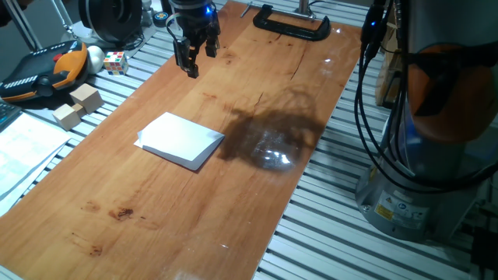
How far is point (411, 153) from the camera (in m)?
0.668
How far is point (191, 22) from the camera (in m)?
0.719
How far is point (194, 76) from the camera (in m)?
0.807
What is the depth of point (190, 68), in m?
0.783
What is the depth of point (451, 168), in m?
0.647
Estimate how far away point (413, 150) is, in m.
0.667
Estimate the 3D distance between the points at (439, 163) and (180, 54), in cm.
54.2
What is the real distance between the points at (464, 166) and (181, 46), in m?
0.585
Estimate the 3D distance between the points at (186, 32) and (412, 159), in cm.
50.9
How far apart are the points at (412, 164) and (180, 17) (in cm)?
52.9
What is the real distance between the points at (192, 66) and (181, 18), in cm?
10.8
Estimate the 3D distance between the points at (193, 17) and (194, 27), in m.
0.022
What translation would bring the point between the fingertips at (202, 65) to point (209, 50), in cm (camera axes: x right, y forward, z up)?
1.5, 1.7, 3.9
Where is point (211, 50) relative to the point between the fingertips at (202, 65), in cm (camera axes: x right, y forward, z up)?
1.9, 1.3, 4.0
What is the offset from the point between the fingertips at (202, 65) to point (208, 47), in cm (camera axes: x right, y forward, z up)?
1.4, 0.9, 4.6
